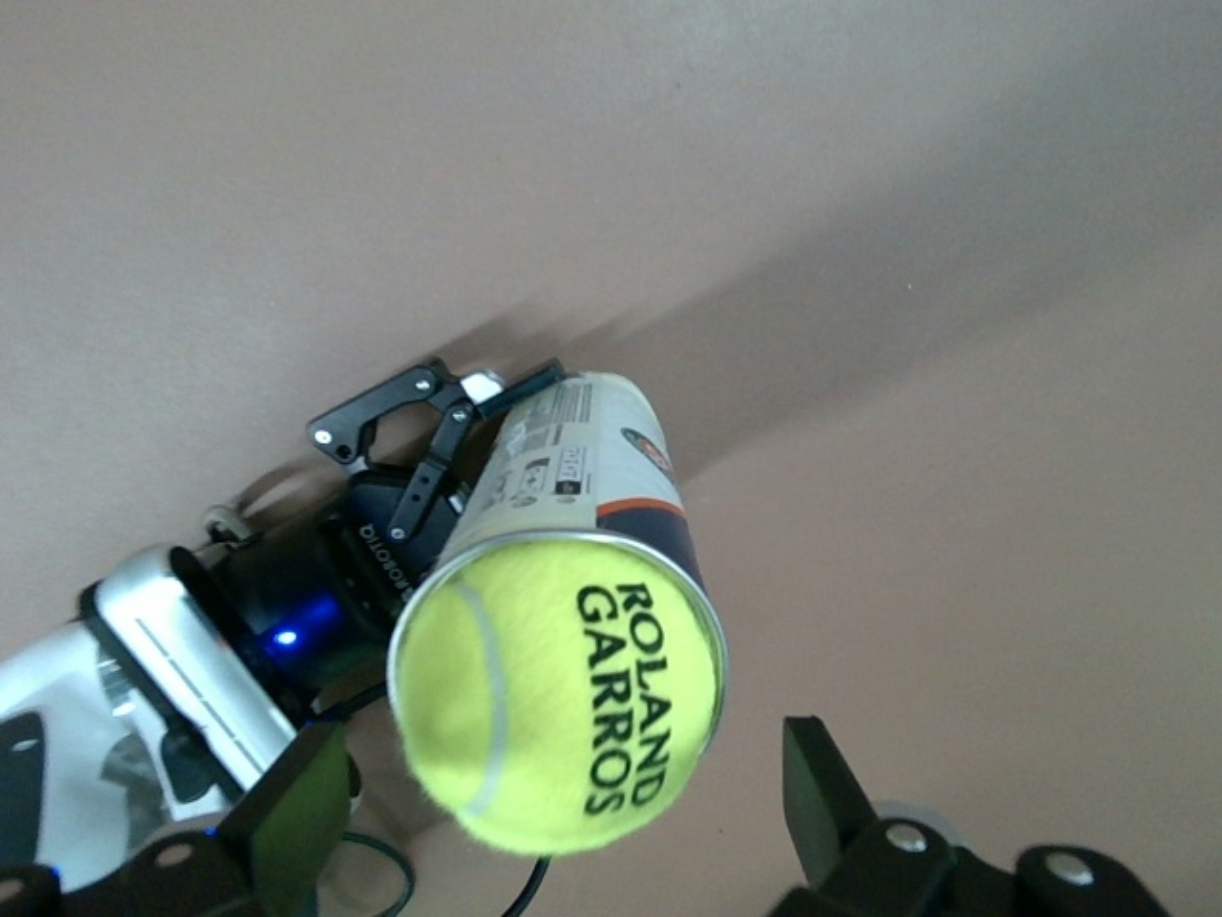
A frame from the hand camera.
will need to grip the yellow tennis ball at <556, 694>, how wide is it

6.5 cm.

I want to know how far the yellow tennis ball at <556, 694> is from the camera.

13.6 cm.

